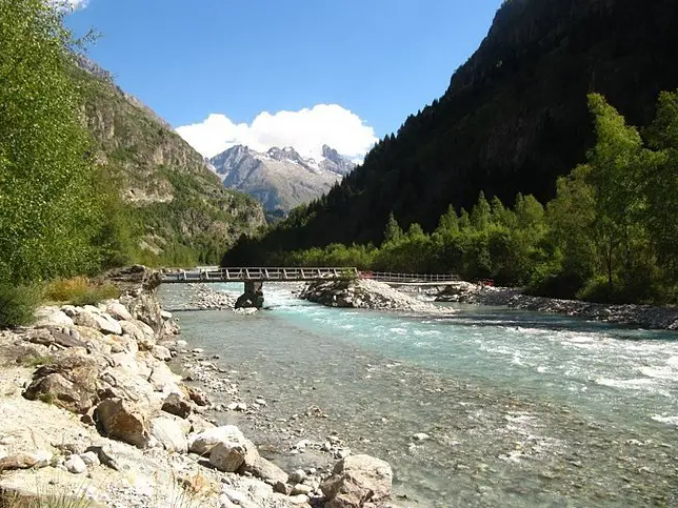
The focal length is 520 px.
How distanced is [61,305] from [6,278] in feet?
17.0

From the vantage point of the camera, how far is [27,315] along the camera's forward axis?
14258 millimetres

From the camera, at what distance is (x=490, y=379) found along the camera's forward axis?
54.7 feet

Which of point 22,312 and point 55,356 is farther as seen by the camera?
point 22,312

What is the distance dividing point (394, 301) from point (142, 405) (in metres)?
42.1

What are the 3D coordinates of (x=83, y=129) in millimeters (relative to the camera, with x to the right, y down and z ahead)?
(-12184, -5926, 24641)

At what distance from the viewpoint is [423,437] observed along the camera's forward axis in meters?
11.2

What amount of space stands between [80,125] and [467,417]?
837 inches

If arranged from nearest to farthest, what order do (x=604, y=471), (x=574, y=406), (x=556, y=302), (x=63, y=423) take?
(x=63, y=423) → (x=604, y=471) → (x=574, y=406) → (x=556, y=302)

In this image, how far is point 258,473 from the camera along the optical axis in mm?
8359

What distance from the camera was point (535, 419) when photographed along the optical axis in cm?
1241

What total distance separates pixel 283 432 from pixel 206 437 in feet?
10.4

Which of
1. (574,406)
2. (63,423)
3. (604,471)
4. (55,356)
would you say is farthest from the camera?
(574,406)

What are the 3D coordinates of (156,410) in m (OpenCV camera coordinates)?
(-3.72, 3.20, 10.52)

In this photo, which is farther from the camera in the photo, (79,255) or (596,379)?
(79,255)

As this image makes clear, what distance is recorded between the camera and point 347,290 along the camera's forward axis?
179ft

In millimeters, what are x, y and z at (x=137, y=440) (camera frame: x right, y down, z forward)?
(-3113, 2879, 7972)

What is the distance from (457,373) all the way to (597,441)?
7.00 m

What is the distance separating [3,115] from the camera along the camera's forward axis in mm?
12743

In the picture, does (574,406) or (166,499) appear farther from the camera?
(574,406)

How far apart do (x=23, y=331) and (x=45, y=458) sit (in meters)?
8.61

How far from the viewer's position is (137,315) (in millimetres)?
25718

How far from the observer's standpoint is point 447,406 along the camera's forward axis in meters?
13.6
